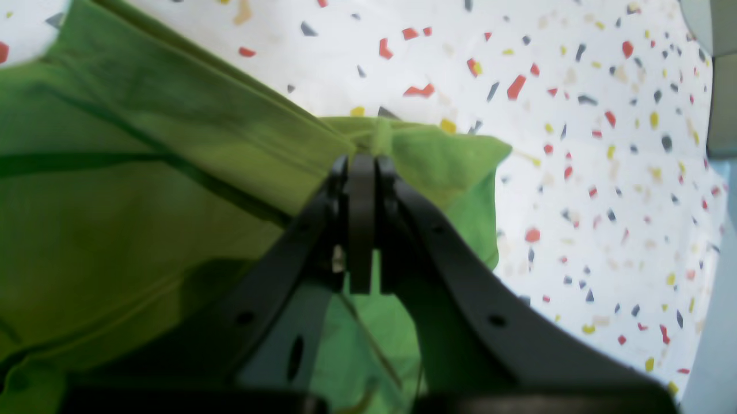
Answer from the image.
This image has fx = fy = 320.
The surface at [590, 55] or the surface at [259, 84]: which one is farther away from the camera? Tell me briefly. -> It would be the surface at [590, 55].
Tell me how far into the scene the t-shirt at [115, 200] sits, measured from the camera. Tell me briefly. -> Maybe 13cm.
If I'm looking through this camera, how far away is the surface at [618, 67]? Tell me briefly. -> Roughly 24cm from the viewpoint.
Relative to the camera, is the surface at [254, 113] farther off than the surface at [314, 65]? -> No
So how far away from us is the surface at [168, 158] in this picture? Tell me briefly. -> It's about 14cm away.
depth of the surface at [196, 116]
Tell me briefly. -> 14cm or so.
